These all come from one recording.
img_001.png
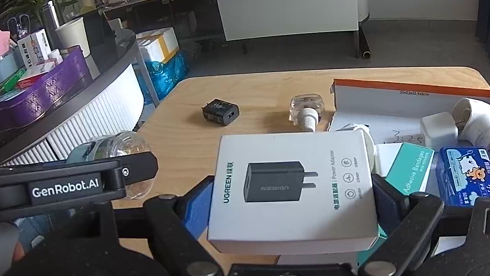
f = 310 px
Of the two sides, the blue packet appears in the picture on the right.
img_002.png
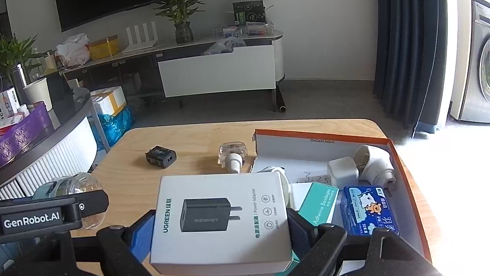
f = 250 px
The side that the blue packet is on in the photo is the right.
